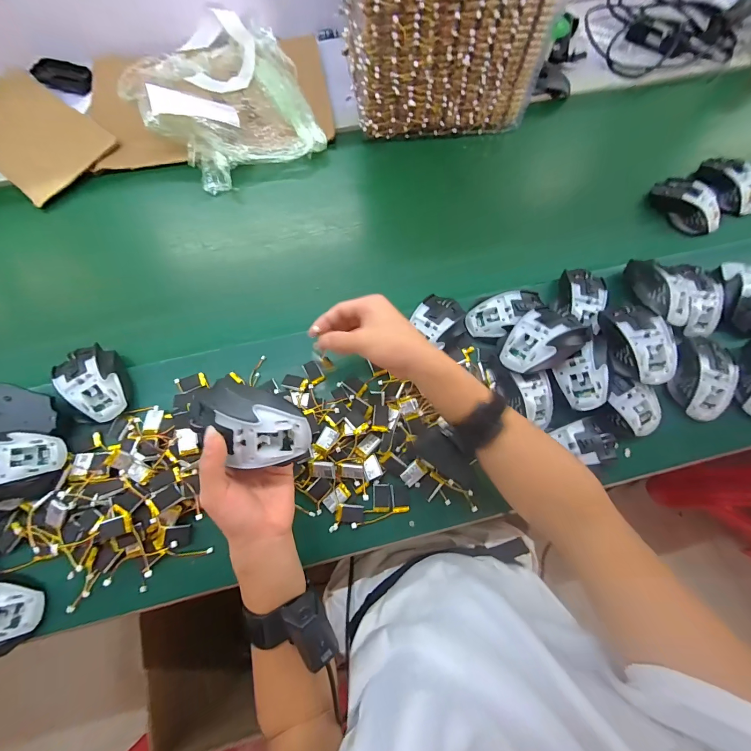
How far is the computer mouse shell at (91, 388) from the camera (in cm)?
43.4
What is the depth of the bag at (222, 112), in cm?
61.1
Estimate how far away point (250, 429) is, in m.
0.279
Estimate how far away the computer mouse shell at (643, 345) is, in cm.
41.6
